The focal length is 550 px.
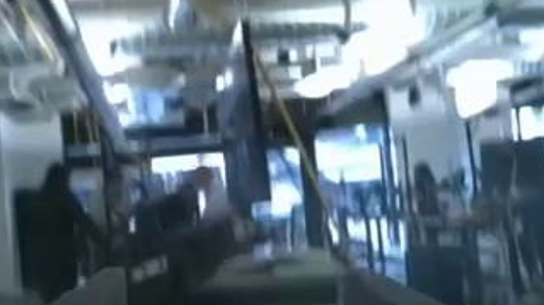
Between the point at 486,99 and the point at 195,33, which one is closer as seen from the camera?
the point at 195,33

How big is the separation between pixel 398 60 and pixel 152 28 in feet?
6.60

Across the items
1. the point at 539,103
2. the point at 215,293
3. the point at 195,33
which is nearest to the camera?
the point at 215,293

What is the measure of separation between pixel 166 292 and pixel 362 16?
3963mm

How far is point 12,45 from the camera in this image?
3884 mm

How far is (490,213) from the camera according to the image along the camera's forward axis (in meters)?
4.56

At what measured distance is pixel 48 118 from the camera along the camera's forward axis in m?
4.43

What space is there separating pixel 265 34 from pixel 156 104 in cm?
102.4

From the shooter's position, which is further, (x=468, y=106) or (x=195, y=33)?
(x=468, y=106)

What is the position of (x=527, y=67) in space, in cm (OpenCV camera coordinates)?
(202.1, -67.4, 481.2)

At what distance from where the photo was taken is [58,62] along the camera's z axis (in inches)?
163.41

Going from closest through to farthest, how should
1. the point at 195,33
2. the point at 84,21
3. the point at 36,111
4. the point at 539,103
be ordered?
1. the point at 84,21
2. the point at 195,33
3. the point at 36,111
4. the point at 539,103

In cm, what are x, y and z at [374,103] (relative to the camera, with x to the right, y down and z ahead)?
(82.0, -40.2, 479.1)

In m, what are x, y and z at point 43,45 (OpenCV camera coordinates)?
(-1.679, -0.792, 3.906)

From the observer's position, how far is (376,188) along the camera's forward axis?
4.64 meters

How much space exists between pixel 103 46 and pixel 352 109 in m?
2.09

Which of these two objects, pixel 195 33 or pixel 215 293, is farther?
pixel 195 33

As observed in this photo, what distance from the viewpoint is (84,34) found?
12.861 feet

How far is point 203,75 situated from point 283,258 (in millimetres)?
3452

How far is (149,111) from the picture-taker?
442.4cm

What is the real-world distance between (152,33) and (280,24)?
951 millimetres

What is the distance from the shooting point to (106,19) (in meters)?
3.91

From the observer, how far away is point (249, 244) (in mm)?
652
